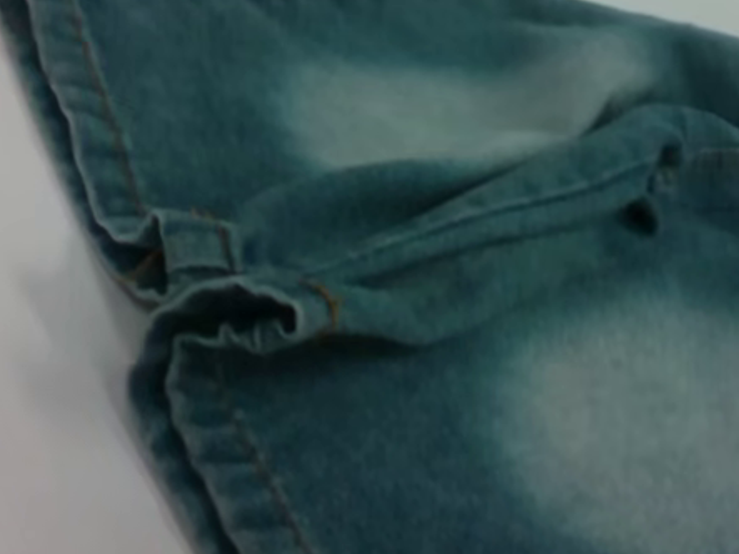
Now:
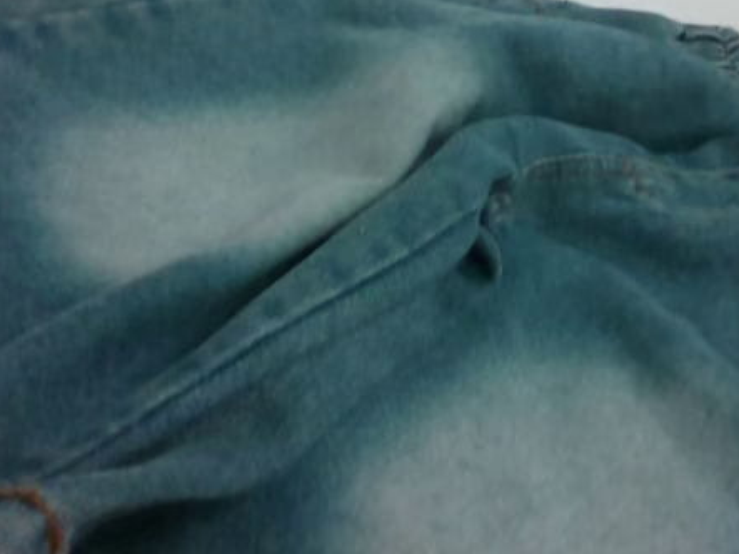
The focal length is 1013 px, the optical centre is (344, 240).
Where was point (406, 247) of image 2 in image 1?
[586, 181]
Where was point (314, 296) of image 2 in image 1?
[507, 200]
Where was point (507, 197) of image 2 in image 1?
[672, 173]
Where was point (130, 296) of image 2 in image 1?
[362, 175]
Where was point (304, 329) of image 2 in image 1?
[498, 222]
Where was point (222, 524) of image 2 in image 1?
[423, 357]
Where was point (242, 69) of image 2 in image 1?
[441, 46]
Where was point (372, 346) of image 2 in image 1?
[549, 255]
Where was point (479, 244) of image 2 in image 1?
[644, 203]
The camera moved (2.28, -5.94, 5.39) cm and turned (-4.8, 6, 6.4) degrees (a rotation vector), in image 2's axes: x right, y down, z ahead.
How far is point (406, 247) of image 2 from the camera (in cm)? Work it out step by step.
Match in image 1: (586, 181)
Lens distortion: small
Without the rotation = (586, 181) rotated by (4.8, -6, -6.4) degrees = (465, 77)
Disparity in y = 77 - 247 = -170 px
Pixels from centre = 77 - 240 = -163 px
Depth = (focal length * move down - pixels from centre * move ahead) / disparity = (1013 * (-5.94) - (-163) * 5.39) / (-170) = (-6017.22 - (-878.57)) / (-170) = -5138.65 / (-170) = 30.2 cm
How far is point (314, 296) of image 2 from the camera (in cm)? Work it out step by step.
Match in image 1: (507, 200)
Lens distortion: small
Without the rotation = (507, 200) rotated by (4.8, -6, -6.4) degrees = (390, 104)
Disparity in y = 104 - 296 = -192 px
Pixels from centre = 104 - 240 = -136 px
Depth = (focal length * move down - pixels from centre * move ahead) / disparity = (1013 * (-5.94) - (-136) * 5.39) / (-192) = (-6017.22 - (-733.04)) / (-192) = -5284.18 / (-192) = 27.5 cm
